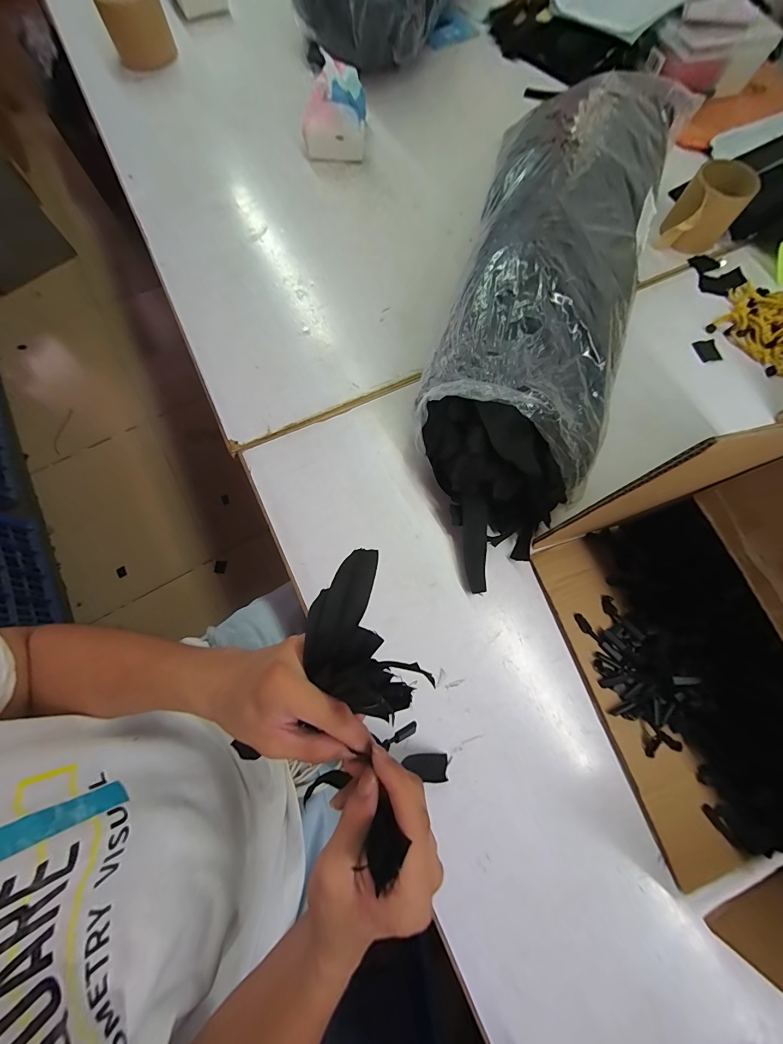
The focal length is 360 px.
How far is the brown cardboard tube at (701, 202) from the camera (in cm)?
52.0
